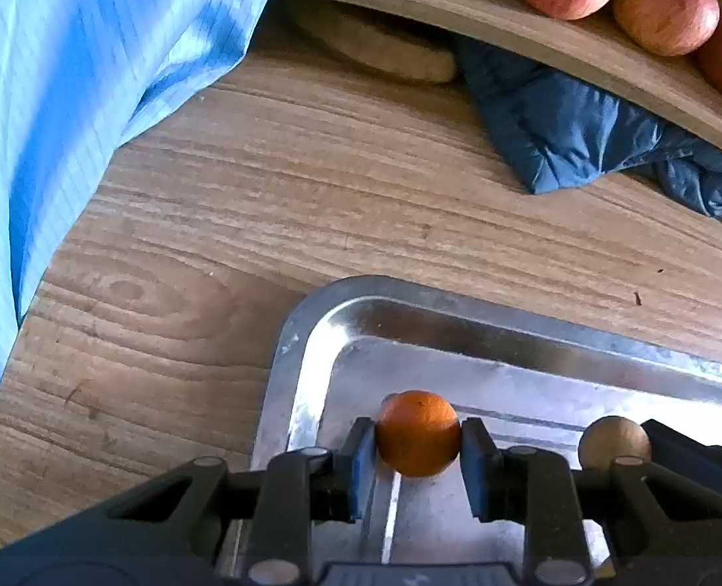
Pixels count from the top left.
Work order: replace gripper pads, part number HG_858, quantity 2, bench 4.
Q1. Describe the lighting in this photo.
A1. The scene is fairly brightly lit, with shiny highlights on the tray and the light blue fabric.

Q2. Distance of the small orange fruit seen at (417,433) relative to the metal tray seen at (309,344) (centimetres)?
A2. 6.4

Q3. From where this photo was taken, how far away is the point at (718,85) (centimetres)?
A3. 22.7

Q4. Is the small orange fruit seen at (417,433) nearer to the point the photo was taken from than the metal tray seen at (309,344)? True or false?
A4. true

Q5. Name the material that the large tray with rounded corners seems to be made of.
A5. It seems to be made of shiny metal, such as stainless steel.

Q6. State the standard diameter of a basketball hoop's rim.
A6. 18 inches (about 46 cm)

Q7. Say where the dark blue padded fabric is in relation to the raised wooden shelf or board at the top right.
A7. The dark blue padded fabric is partly under the raised wooden board.

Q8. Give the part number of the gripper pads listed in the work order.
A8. HG_858

